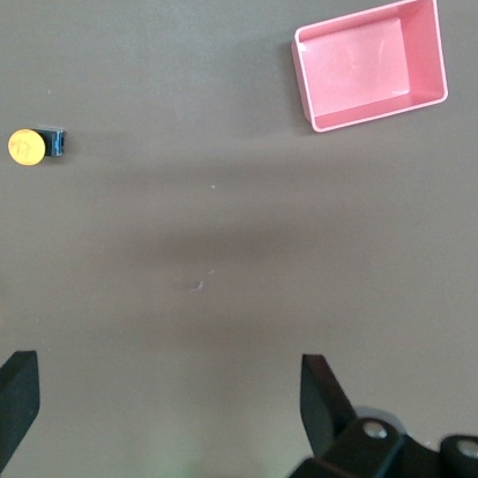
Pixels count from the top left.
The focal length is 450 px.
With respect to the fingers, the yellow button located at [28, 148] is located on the left.
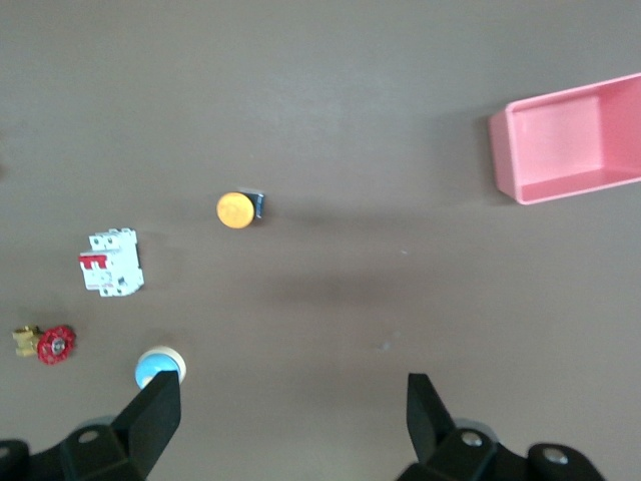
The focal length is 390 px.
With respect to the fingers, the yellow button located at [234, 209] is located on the left.
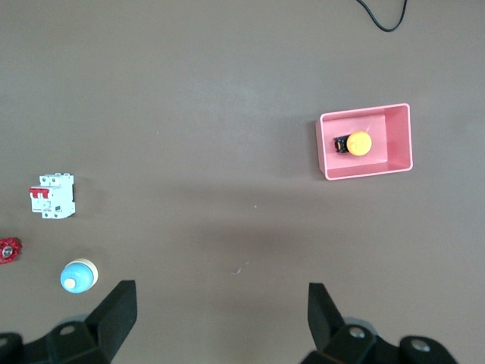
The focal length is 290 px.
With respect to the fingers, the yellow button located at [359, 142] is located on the right.
